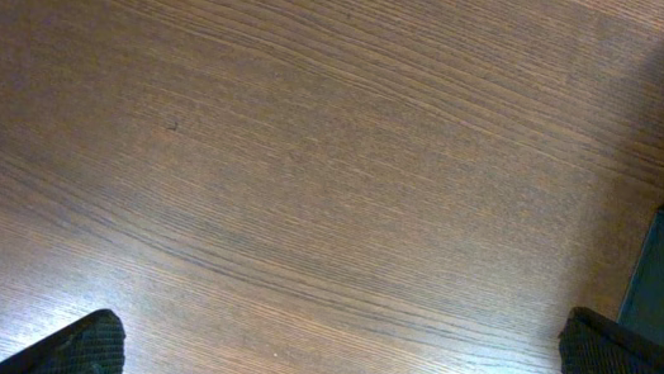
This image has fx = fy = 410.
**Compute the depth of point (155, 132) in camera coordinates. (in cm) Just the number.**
30.8

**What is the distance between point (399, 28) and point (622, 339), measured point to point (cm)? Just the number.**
25.5

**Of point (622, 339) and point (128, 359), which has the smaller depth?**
point (622, 339)

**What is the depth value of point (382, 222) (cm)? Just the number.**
30.5

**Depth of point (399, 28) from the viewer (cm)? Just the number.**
28.5

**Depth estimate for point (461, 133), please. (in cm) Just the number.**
29.1

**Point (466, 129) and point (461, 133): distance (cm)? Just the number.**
0.4

